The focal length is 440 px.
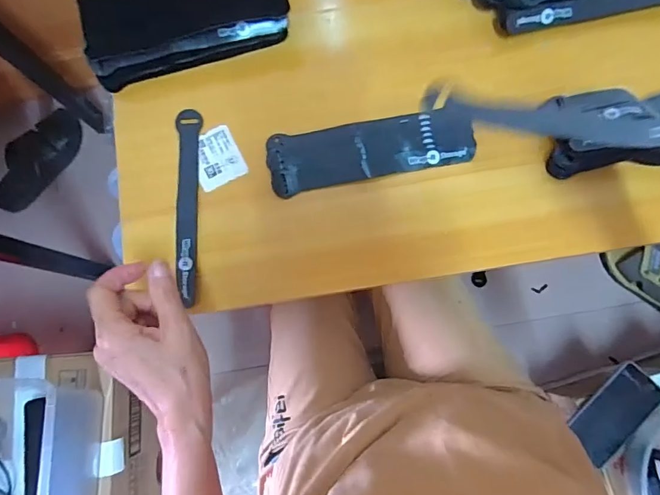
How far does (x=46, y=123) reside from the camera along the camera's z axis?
1.006 metres

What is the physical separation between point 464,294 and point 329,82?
28.6cm

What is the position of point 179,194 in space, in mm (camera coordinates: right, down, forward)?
(-149, -53, 437)

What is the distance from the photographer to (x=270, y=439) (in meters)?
0.487

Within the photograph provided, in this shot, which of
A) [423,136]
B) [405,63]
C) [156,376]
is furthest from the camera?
[405,63]

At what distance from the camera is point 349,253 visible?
17.71 inches

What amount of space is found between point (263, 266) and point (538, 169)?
283 mm

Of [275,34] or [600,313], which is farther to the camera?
[600,313]

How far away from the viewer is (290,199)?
435mm

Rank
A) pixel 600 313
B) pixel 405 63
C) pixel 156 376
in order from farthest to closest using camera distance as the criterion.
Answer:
pixel 600 313 > pixel 405 63 > pixel 156 376

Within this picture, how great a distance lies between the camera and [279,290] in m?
0.435

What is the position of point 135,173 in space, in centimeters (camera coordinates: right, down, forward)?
(-19.2, -7.3, 43.7)

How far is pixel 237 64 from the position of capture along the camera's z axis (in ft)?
1.574

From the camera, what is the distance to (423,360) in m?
0.493

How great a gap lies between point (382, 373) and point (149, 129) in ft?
1.287

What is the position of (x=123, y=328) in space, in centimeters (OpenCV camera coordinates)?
(-14.3, 5.6, 30.2)

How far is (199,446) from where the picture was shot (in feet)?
1.005

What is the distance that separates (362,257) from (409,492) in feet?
0.769

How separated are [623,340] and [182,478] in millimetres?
889

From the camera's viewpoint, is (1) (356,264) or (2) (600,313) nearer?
(1) (356,264)

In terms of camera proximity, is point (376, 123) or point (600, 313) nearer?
point (376, 123)

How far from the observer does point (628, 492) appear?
2.133 feet

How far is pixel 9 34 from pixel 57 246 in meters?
0.438
